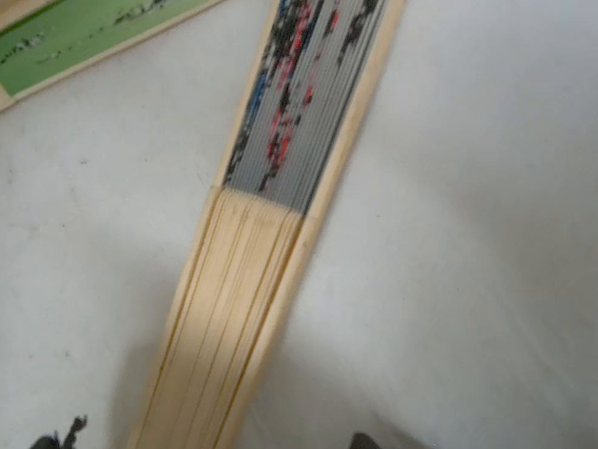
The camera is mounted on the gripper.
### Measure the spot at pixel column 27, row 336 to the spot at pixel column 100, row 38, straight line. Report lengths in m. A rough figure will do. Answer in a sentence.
The 3D distance between the spot at pixel column 27, row 336 and the spot at pixel column 100, row 38 comes to 0.09 metres.

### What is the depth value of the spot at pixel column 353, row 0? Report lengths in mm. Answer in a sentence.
Seen from the camera, the spot at pixel column 353, row 0 lies at a depth of 119 millimetres.

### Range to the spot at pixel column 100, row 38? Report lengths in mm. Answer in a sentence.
Relative to the camera, the spot at pixel column 100, row 38 sits at a depth of 123 millimetres.

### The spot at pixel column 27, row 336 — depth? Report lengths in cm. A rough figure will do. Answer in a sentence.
The spot at pixel column 27, row 336 lies at roughly 12 centimetres from the camera.

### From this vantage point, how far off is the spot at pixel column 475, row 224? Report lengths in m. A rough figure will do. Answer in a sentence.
The depth of the spot at pixel column 475, row 224 is 0.12 metres.

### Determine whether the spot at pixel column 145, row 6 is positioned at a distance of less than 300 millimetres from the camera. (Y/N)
Y.

